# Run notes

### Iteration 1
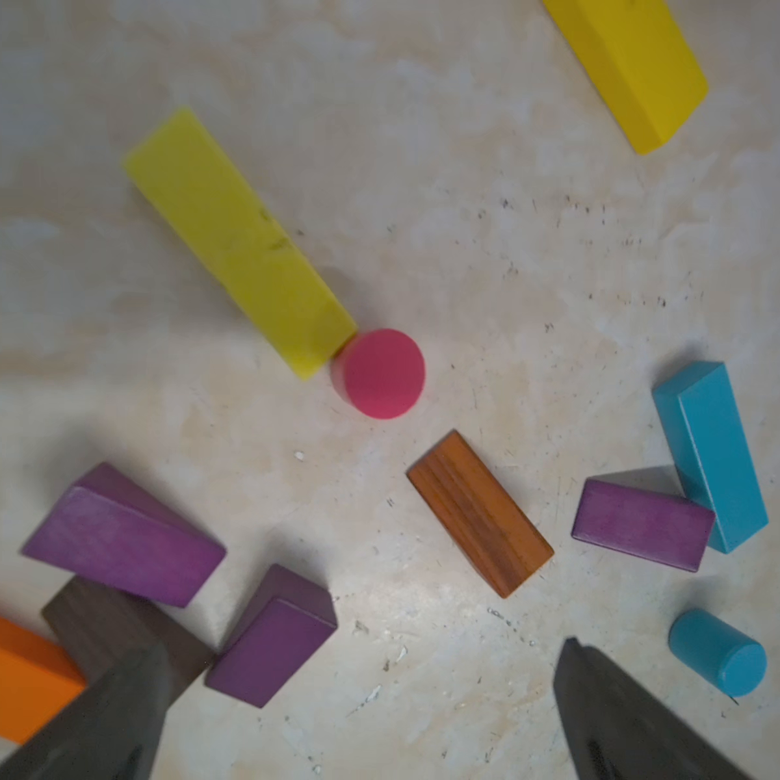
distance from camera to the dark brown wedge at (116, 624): 17 cm

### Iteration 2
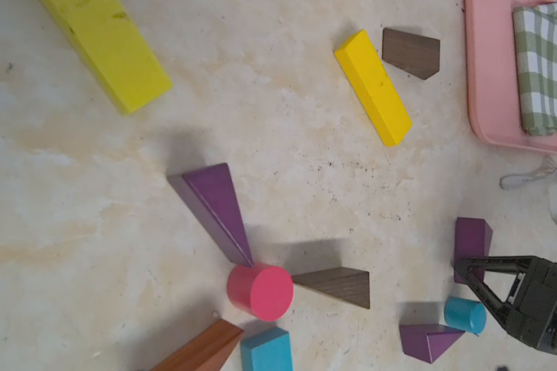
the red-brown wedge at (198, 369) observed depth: 19 cm
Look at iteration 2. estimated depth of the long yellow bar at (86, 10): 18 cm
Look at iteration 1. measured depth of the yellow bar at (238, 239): 15 cm
